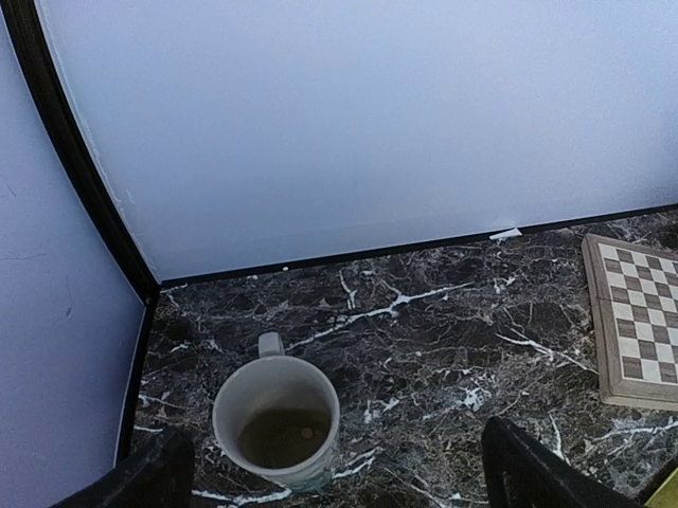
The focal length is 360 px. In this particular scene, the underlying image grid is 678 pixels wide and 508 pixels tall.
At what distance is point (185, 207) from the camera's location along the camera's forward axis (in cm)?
48.0

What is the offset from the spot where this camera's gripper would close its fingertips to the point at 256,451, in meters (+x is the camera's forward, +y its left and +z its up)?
(0.203, 0.069, -0.125)

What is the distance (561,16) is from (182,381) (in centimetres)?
67.6

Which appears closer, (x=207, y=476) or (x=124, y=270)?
(x=207, y=476)

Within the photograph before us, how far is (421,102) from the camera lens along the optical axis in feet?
1.359

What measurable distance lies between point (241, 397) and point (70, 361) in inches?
9.87

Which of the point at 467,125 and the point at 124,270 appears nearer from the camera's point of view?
the point at 467,125

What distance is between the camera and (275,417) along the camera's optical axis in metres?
0.324

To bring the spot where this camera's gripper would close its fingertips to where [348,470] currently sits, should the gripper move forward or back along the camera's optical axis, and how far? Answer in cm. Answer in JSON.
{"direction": "forward", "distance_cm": 22.7}

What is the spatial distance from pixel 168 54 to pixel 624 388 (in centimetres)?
64.3

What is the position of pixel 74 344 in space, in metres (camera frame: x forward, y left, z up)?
(0.364, 0.316, -0.111)

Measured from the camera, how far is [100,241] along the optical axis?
0.463 m

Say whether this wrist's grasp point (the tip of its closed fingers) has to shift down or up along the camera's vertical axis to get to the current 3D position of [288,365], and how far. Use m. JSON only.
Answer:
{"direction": "down", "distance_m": 0.030}

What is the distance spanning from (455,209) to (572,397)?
0.321 metres

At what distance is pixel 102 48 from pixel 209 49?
0.430ft

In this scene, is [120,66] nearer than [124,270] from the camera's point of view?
Yes

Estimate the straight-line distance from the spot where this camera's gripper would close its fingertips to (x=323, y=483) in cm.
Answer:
25.9

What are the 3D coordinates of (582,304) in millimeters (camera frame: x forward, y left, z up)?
(425, -356, -69)

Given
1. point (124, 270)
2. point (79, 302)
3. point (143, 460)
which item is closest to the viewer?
point (143, 460)

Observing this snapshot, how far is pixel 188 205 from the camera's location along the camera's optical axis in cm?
47.8

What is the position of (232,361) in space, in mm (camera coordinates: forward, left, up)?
(425, 120, -131)

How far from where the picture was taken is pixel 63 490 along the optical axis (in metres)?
0.253

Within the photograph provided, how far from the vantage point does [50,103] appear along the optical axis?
0.321 m

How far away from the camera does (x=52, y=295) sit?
338 mm

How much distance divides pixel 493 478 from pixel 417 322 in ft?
1.212

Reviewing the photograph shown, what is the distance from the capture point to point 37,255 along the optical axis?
0.319m

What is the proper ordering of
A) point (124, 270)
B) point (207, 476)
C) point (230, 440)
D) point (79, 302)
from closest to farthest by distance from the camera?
1. point (230, 440)
2. point (207, 476)
3. point (79, 302)
4. point (124, 270)
